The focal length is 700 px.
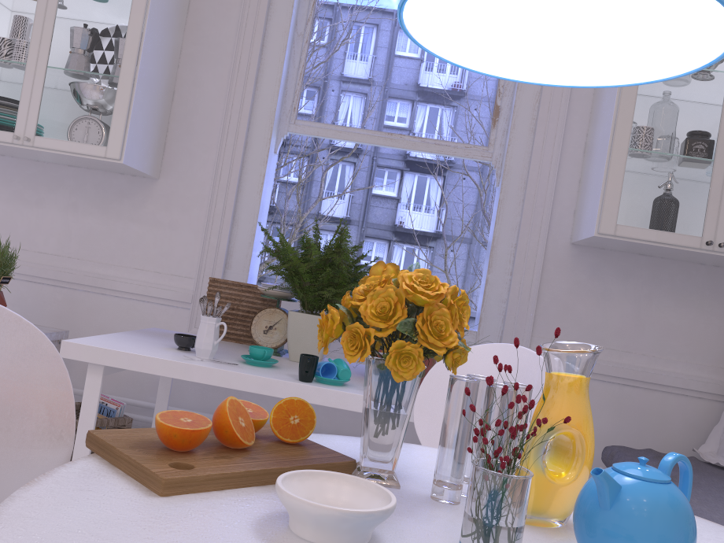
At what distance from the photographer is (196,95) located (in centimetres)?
307

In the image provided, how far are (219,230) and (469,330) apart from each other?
3.82ft

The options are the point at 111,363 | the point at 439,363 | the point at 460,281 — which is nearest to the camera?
the point at 439,363

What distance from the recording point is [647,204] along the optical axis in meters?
2.53

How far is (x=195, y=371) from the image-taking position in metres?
2.00

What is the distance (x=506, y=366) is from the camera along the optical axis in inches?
33.0

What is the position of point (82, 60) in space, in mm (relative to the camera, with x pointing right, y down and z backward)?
(-1092, -825, -2697)

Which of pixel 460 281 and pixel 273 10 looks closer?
pixel 273 10

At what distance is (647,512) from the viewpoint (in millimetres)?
800

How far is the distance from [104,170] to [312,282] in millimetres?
1265

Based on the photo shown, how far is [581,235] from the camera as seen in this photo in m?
2.75

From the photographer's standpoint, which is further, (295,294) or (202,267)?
(202,267)

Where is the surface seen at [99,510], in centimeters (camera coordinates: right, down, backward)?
(-30, 27, -78)

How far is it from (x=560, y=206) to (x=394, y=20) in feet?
3.69

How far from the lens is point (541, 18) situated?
57.6 inches

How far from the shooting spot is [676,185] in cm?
252

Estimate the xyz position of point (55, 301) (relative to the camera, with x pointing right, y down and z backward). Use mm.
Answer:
(-1369, 135, -3088)

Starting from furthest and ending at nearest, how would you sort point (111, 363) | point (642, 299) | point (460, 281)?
1. point (460, 281)
2. point (642, 299)
3. point (111, 363)

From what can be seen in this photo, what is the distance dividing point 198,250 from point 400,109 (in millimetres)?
1098

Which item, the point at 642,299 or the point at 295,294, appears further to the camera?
the point at 642,299

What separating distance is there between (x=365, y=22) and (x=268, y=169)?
805 mm

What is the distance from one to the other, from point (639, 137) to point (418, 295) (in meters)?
1.88

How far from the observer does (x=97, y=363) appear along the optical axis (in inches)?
79.7
